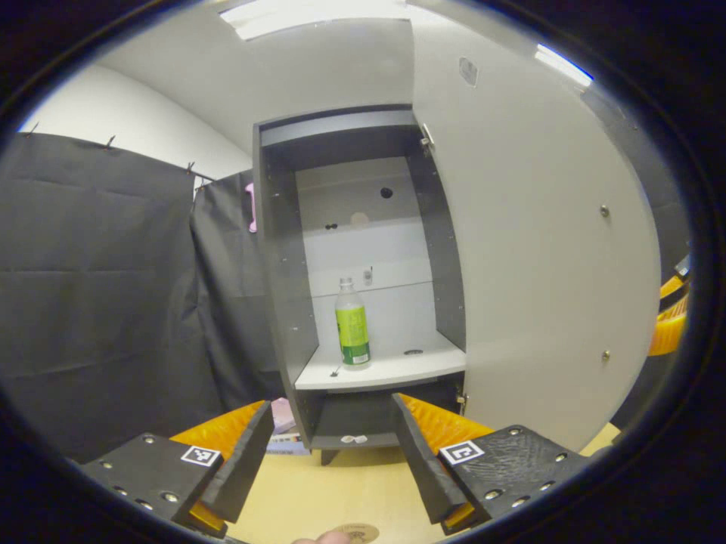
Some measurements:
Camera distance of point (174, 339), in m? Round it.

0.82 meters.

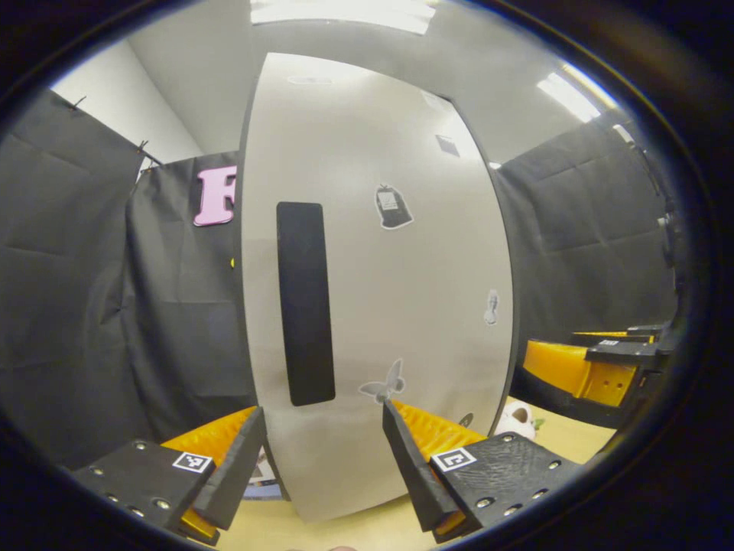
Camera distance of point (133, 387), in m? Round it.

0.52 meters.

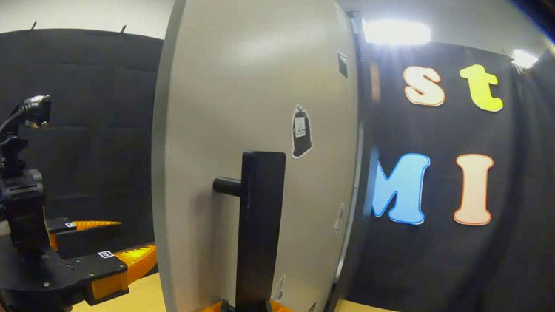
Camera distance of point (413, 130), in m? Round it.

0.87 meters.

